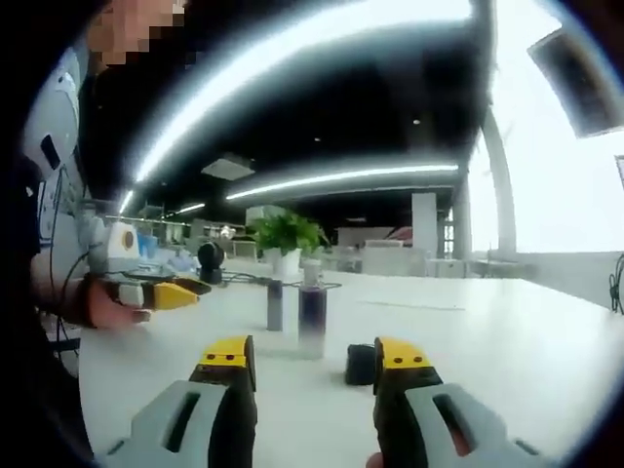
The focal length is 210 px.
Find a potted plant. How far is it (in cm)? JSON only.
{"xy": [287, 234], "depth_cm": 92.4}
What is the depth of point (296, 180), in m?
4.134
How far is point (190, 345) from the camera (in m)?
0.209
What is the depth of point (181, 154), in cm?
297.5
